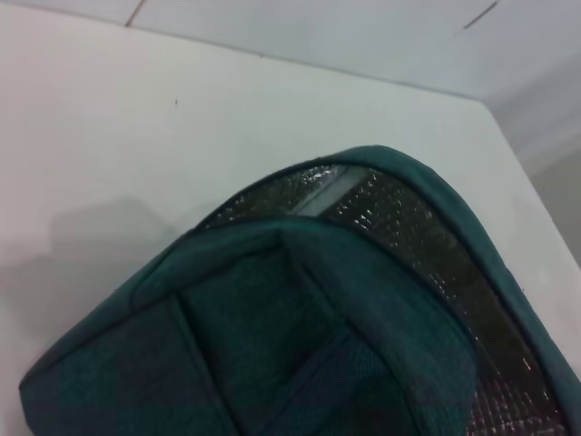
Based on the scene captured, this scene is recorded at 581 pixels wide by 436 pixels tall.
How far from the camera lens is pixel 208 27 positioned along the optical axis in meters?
0.469

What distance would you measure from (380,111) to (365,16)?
0.450 feet

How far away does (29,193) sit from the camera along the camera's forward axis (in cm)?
31.6

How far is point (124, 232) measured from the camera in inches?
13.59

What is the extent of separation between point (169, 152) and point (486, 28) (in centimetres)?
44.7

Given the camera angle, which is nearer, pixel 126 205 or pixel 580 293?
pixel 126 205

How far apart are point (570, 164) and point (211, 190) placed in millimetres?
1419

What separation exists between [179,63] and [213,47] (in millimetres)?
53

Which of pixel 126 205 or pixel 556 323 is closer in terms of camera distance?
pixel 126 205

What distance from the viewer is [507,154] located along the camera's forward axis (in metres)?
0.857

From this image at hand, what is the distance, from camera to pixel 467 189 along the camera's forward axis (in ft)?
2.350

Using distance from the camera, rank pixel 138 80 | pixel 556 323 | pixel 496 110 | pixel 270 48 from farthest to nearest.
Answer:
pixel 496 110, pixel 556 323, pixel 270 48, pixel 138 80

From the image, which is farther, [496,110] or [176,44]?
[496,110]

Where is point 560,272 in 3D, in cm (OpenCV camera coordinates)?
(38.6, 7.3, 78.2)

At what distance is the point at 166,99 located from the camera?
425 millimetres

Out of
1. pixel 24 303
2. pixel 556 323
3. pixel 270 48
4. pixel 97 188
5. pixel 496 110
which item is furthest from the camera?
pixel 496 110

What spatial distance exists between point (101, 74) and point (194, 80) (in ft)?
0.281

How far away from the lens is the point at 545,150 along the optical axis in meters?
1.356

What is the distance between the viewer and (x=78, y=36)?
1.296 feet

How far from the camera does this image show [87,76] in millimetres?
384

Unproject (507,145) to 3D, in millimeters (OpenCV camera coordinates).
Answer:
(347, -117, 871)

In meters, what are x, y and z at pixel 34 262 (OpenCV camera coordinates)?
(-0.134, 0.022, 0.299)

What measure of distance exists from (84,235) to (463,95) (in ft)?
2.189
